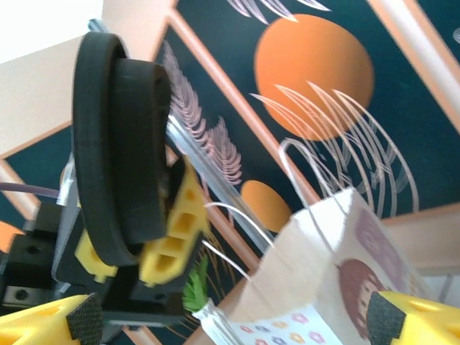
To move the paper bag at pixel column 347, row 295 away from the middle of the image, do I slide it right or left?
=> Right
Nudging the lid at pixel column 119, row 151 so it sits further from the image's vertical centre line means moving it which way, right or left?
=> Left
